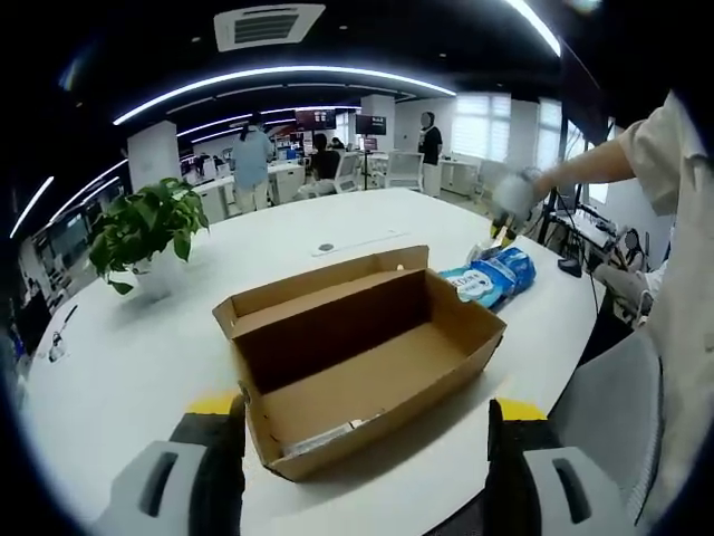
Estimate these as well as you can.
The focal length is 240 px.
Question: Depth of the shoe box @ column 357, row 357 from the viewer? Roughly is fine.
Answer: 13 in.

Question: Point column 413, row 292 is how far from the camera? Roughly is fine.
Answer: 14 in.

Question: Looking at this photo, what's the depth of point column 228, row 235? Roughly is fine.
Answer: 29 in.

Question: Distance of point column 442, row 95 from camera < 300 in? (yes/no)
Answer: Yes.

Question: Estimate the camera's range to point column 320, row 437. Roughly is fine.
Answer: 8 in.

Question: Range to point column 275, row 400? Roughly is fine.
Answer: 10 in.

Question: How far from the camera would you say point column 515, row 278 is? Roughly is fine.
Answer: 17 in.

